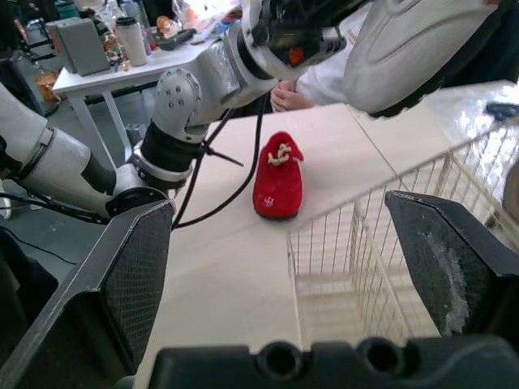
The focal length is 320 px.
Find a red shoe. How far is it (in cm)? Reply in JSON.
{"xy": [278, 186], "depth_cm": 45.5}
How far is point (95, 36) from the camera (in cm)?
104.5
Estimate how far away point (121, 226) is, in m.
0.07
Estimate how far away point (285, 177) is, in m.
0.47
